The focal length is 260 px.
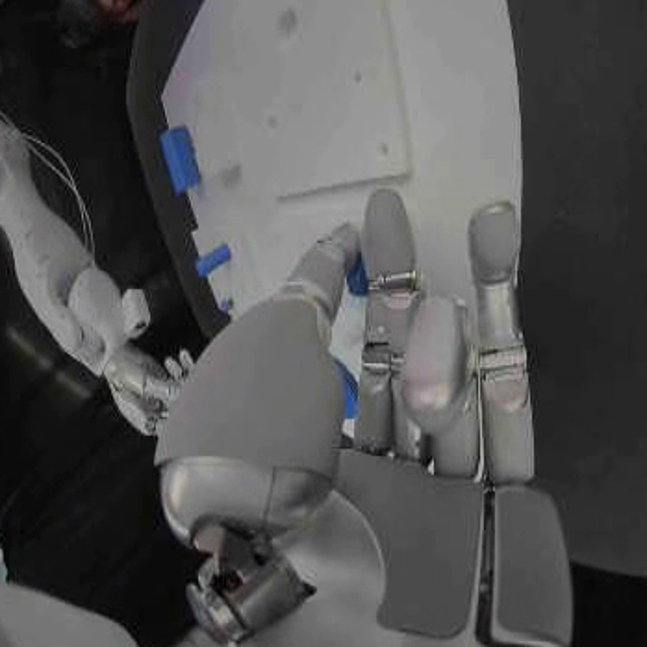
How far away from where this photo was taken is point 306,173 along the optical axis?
0.460ft

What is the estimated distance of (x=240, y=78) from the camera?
145 millimetres

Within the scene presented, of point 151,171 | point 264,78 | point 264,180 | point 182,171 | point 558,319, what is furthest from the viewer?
point 151,171

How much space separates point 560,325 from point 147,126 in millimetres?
618

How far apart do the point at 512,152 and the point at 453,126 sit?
27 millimetres

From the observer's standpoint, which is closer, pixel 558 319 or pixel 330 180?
pixel 558 319

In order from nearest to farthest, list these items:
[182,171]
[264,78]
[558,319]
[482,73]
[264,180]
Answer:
[482,73]
[558,319]
[264,78]
[264,180]
[182,171]

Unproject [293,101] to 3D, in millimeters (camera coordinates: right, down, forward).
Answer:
(-19, -102, 122)

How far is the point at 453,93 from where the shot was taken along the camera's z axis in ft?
0.254

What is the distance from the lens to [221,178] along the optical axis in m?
0.226

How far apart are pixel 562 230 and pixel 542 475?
5.88 inches

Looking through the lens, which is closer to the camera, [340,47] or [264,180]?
[340,47]

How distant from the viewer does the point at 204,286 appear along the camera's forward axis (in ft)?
1.485

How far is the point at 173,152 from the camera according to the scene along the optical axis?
22.4cm

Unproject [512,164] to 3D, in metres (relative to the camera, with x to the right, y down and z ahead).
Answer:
(0.076, -0.052, 0.075)

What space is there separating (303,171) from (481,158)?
0.100 metres

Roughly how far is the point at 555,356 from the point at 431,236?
0.284ft

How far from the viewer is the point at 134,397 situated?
11.49 inches

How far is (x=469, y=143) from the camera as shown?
8.3cm

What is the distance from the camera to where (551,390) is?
0.338 ft

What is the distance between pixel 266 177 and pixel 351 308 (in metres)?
0.100

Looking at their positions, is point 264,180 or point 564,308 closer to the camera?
point 564,308

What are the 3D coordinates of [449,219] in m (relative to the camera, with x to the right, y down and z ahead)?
(0.059, -0.039, 0.104)
